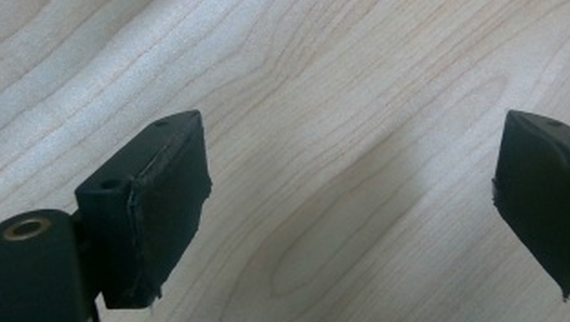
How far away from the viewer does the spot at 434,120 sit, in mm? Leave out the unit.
126
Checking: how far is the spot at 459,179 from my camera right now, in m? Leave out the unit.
0.125
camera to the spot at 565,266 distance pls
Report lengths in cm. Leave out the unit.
6.5
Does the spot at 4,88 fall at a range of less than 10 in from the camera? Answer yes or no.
yes
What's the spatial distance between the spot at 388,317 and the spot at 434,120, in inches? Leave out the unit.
2.6
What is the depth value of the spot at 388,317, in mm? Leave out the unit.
124
